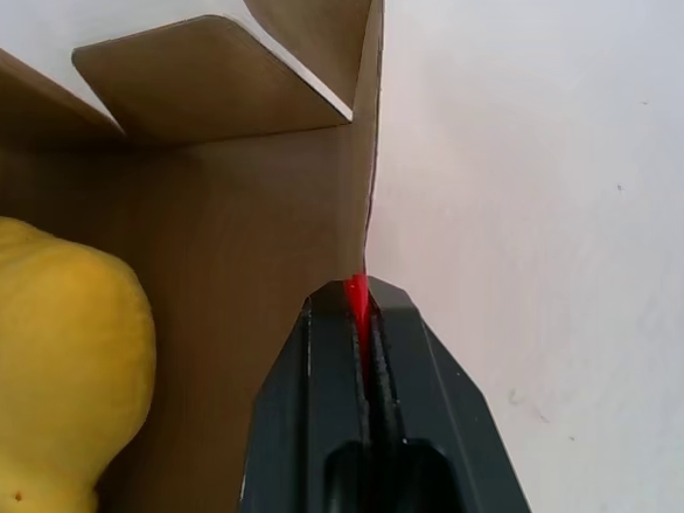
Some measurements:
- lens-to-point at 78,427 distance: 9.9 cm
- the point at 217,89 depth estimate: 12.7 cm
- camera depth of the point at 43,430: 9.5 cm
- camera proximity the point at 110,89 vs the point at 455,179: the point at 110,89
- further back: the point at 550,387 or the point at 29,443: the point at 550,387
